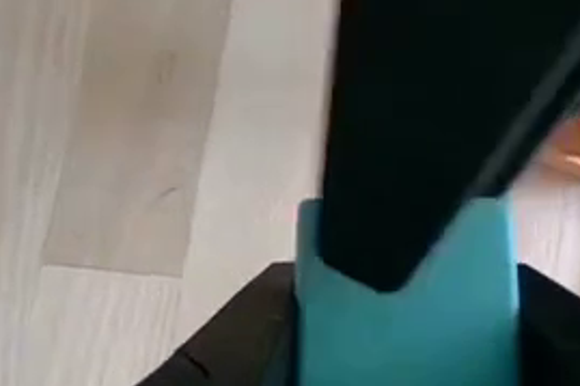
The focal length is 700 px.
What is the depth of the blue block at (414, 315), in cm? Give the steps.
Actual span ≈ 2.7 cm
Edge pixels: (300, 315), (516, 315)
Span in the image = 516 − 300 = 216 px
Distance from the camera = focal length × actual span / span in the image = 700 × 2.7 / 216 = 8.8 cm
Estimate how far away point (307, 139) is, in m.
0.269
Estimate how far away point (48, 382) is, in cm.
20.5
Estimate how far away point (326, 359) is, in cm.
8.7
